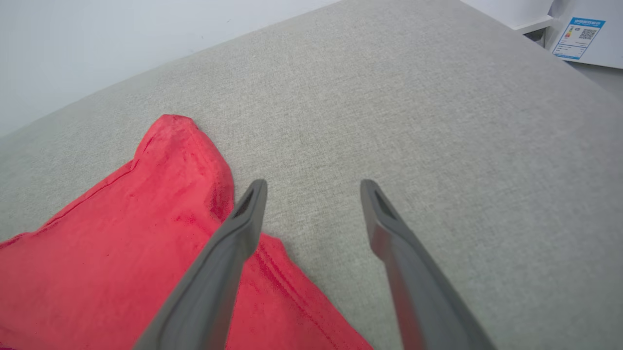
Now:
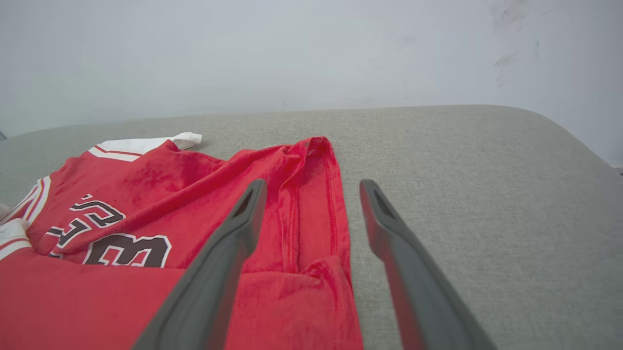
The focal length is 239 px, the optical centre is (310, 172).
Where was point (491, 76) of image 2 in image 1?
out of view
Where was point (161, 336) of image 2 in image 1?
on the gripper
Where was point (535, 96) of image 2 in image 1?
out of view
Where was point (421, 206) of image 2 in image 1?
[294, 88]
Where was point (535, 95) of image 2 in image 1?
out of view
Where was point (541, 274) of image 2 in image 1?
[389, 105]
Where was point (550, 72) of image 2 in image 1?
out of view
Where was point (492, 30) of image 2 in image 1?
out of view
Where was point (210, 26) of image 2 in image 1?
out of view
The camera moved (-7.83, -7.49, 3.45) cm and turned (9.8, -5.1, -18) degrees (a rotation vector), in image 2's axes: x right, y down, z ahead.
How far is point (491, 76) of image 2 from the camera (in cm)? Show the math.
Match in image 1: out of view, so can't triangulate
Depth ≈ 49.9 cm
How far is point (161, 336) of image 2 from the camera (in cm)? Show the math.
Match in image 1: it moves with the camera, so can't triangulate
Depth ≈ 5.1 cm
